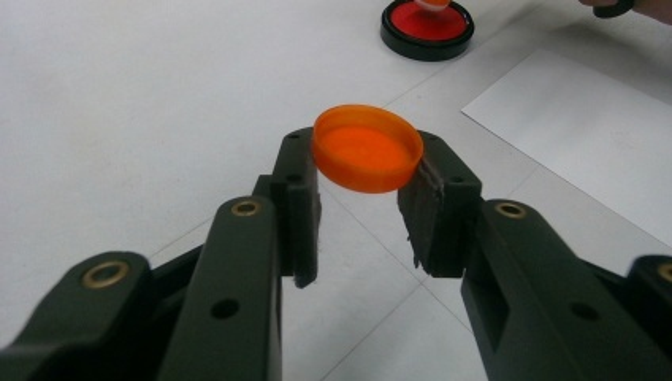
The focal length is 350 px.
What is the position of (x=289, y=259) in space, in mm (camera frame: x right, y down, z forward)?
(-12, 17, 87)

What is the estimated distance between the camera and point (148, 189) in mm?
182

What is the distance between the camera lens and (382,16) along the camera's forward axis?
257 millimetres

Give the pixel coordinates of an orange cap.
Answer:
(366, 148)

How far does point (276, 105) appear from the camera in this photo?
0.220m

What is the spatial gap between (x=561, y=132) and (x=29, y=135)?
32.1 cm

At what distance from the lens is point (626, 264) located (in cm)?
16.4

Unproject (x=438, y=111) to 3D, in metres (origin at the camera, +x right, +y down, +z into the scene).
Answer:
(0.065, -0.050, 0.220)

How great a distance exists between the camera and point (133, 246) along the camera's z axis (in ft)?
0.538

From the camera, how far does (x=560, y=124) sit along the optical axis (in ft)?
0.707

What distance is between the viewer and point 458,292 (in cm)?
15.5

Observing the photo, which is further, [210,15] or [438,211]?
[210,15]

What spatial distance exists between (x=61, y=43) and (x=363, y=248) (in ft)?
0.879

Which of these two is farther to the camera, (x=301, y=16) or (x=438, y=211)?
(x=301, y=16)

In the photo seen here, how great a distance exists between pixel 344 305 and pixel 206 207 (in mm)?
86

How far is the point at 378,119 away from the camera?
0.111 m

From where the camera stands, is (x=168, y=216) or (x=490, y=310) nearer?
(x=490, y=310)

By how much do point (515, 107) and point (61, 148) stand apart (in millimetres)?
278
